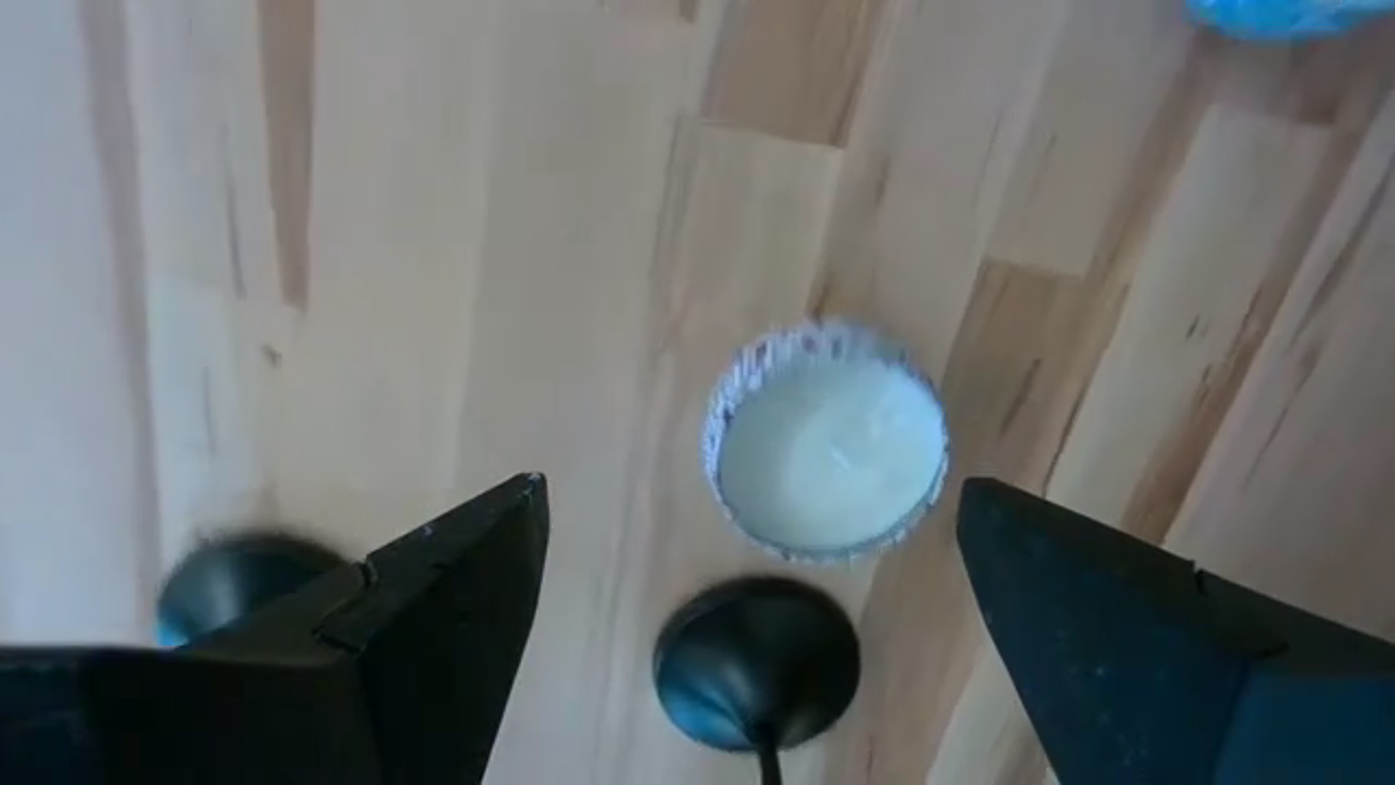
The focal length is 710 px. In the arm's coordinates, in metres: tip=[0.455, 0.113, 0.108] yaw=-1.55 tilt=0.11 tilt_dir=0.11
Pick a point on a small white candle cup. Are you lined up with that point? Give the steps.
Small white candle cup: pixel (829, 445)
Going straight down, the gripper lands at: (747, 412)
Gap right in the image ≈ 0.022 m
Gap up in the image ≈ -0.010 m
Image right, in the arm's axes = (cos(yaw), sin(yaw)) = (cos(-1.55), sin(-1.55)) = (0.021, -1.000)
Image up, in the arm's axes = (-sin(yaw), cos(yaw)) = (1.000, 0.021)
Move = gap right · image right + gap up · image up = 0.022 · (0.021, -1.000) + (-0.010) · (1.000, 0.021) = (-0.010, -0.022) m
Goal = tip + move = (0.455, 0.113) + (-0.010, -0.022) = (0.445, 0.091) m
Length of the move = √((-0.010)² + (-0.022)²) = 0.024 m
Lined up (within 0.02 m)? 0.024 ≥ 0.02, so no
